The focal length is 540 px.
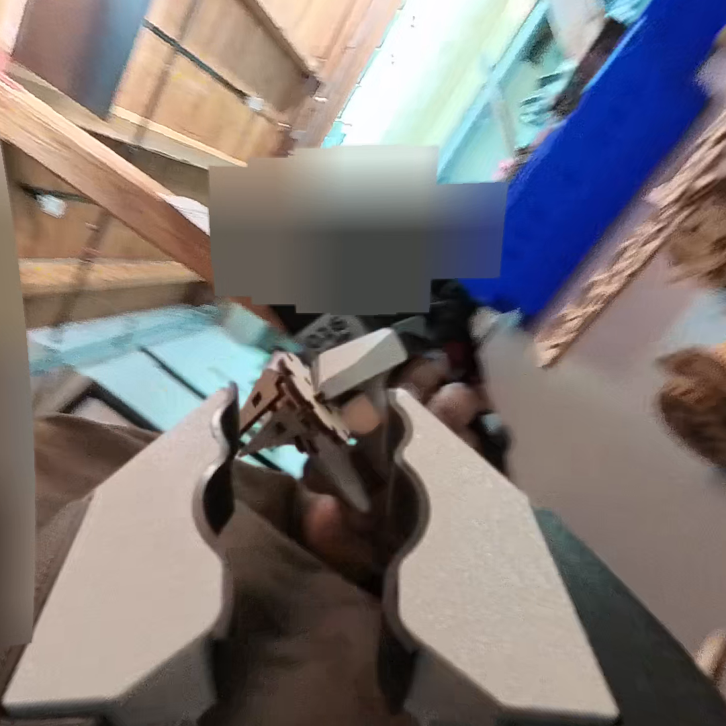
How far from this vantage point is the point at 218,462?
0.098 meters

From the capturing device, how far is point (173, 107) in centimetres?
461.5

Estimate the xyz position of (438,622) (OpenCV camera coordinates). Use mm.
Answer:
(10, 35, 69)

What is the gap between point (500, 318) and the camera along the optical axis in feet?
2.981

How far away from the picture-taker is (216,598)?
0.228ft

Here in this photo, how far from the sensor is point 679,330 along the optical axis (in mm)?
307

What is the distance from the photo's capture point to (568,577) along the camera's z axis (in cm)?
7.8

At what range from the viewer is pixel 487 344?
0.845 m

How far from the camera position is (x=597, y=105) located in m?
0.620

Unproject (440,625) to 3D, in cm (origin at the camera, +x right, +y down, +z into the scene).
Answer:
(1.0, 3.5, 6.9)

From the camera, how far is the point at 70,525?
0.081 meters

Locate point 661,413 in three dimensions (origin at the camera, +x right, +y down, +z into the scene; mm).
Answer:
(107, 21, 207)
